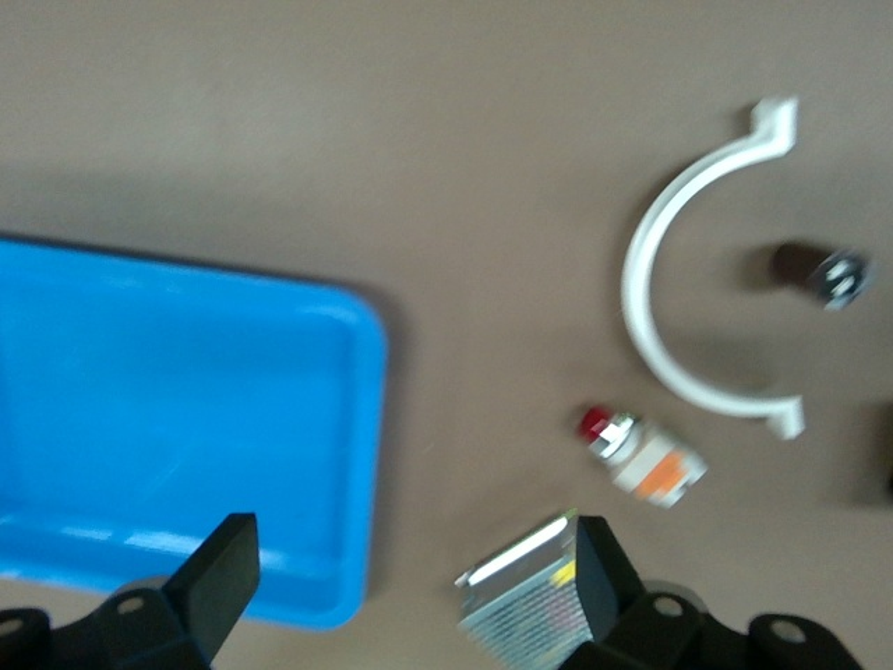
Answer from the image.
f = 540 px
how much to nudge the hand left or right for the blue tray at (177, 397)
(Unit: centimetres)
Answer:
Probably 18.5 cm left.
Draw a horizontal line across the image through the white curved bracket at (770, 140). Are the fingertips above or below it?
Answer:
In the image, the fingertips are below the white curved bracket at (770, 140).
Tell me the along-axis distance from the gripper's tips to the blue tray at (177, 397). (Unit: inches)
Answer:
8.7 in.
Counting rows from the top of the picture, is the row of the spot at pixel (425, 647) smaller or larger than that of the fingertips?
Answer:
The row number is larger for the spot at pixel (425, 647).
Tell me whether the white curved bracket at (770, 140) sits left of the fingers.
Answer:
No.
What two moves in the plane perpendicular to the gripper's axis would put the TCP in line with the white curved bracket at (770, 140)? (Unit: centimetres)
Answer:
Shift 17.9 cm right and 15.7 cm up.
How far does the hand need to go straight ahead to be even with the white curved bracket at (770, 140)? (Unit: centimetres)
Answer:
Looks like 13.4 cm.
